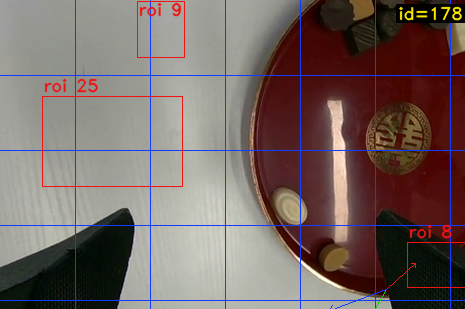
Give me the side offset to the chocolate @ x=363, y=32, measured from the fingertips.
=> Right by 9.2 centimeters.
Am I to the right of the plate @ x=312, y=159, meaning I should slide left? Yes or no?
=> No.
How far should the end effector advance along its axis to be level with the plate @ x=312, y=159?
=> Around 15.9 centimeters.
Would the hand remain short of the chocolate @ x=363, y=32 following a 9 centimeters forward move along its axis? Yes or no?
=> Yes.
